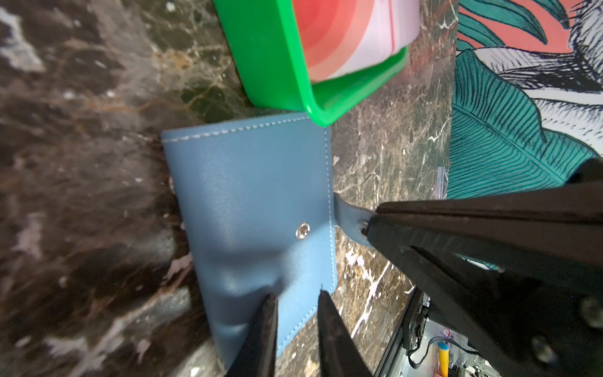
Measured from the camera, the surface at (384, 160) is 20.9 centimeters away.
The camera sees the surface at (497, 130) at a depth of 47.1 centimeters.
The surface at (191, 95) is at a depth of 7.6 centimeters.
The surface at (429, 104) appears at a camera distance of 31.3 centimeters.
